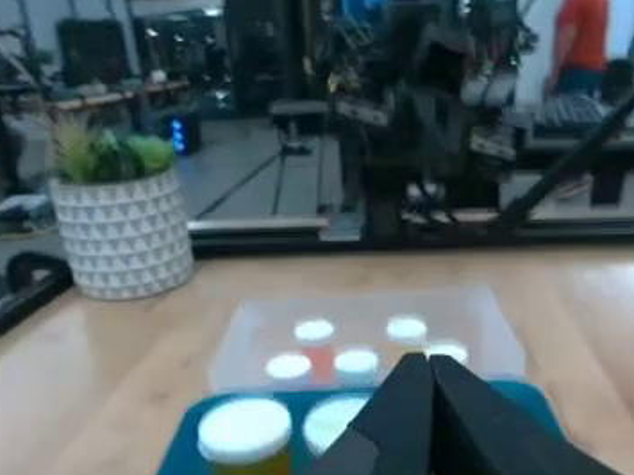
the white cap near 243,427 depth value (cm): 27.8
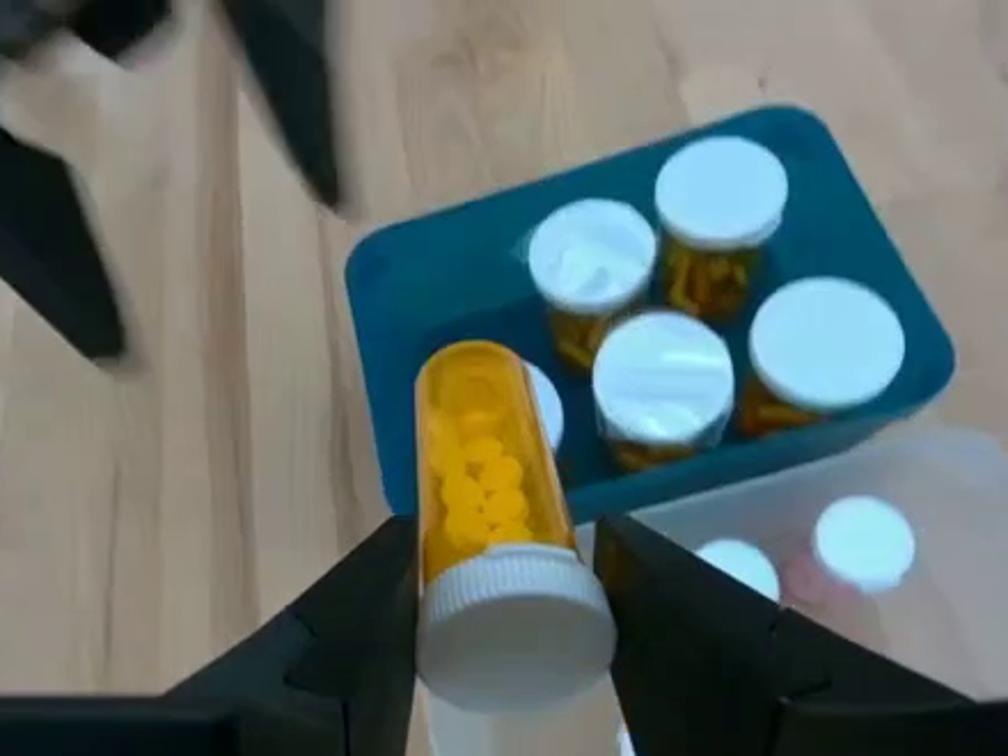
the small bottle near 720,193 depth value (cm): 26.1
